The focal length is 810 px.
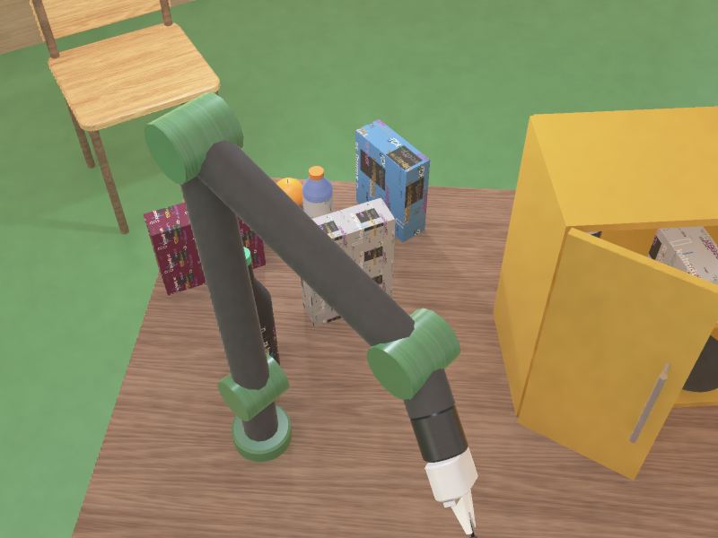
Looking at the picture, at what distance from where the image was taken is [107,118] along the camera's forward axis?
236.8 cm

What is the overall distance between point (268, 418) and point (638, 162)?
0.684 m

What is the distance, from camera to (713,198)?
3.587 feet

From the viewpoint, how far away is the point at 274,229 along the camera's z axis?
917mm

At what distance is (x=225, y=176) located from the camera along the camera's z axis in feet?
2.976

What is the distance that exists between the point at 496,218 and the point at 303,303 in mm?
470

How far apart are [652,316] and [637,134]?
11.19 inches

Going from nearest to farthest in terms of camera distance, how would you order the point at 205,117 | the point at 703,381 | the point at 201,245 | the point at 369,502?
1. the point at 205,117
2. the point at 201,245
3. the point at 369,502
4. the point at 703,381

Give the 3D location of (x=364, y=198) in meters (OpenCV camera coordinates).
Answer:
(0.012, -0.151, 1.738)

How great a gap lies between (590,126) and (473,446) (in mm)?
559

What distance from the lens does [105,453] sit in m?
1.369

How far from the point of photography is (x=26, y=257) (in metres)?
2.628

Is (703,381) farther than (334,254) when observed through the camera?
Yes

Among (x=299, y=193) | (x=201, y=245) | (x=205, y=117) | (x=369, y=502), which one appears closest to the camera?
(x=205, y=117)

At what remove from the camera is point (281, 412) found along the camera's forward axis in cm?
138.0

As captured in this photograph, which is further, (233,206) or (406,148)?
(406,148)

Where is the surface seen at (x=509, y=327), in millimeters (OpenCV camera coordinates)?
(265, 103, 1429)

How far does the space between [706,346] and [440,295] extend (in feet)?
1.630

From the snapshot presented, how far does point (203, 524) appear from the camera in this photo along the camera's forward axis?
1284 millimetres

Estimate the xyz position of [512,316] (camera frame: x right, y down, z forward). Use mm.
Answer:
(265, 83, 1403)

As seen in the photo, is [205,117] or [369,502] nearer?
[205,117]

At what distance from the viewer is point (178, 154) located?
2.894 ft

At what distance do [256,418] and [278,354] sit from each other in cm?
19.3
